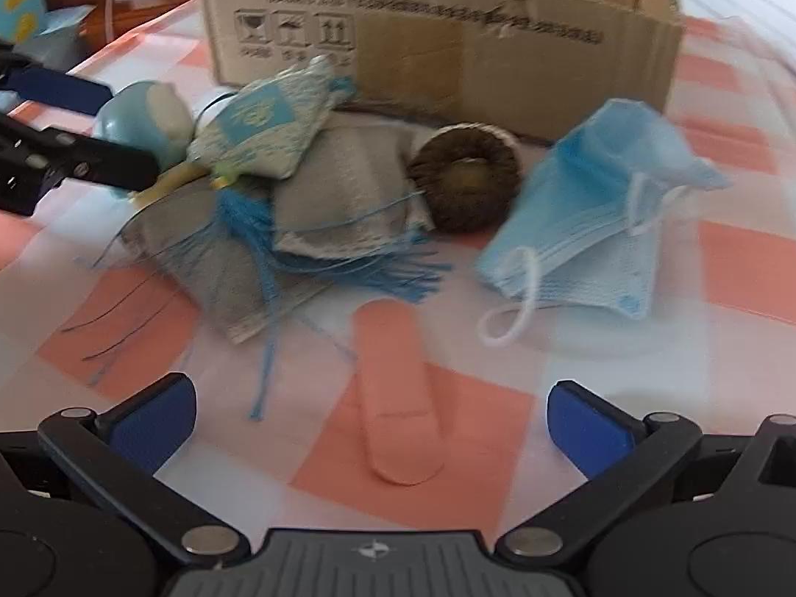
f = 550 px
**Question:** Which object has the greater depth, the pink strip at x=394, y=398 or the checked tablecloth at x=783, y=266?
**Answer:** checked tablecloth

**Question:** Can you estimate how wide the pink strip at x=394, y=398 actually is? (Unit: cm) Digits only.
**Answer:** 2.3

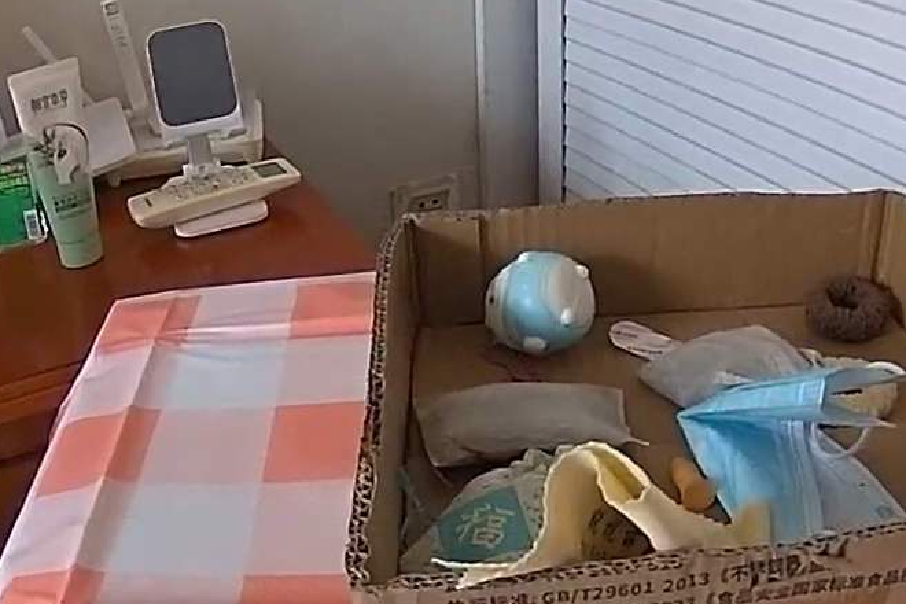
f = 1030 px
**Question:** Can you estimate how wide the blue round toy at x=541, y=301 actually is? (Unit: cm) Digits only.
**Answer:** 4.8

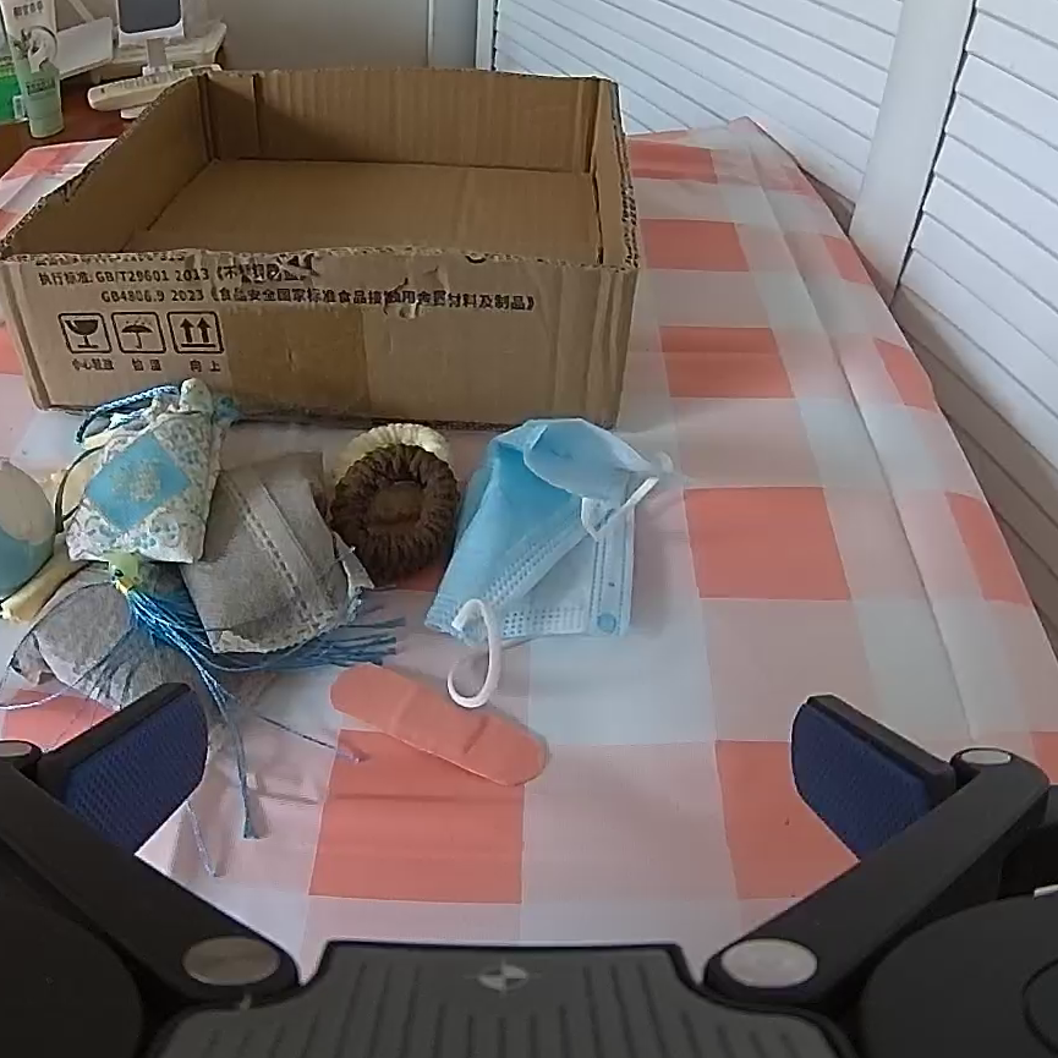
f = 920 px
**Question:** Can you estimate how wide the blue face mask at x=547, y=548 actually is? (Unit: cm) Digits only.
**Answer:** 6.0

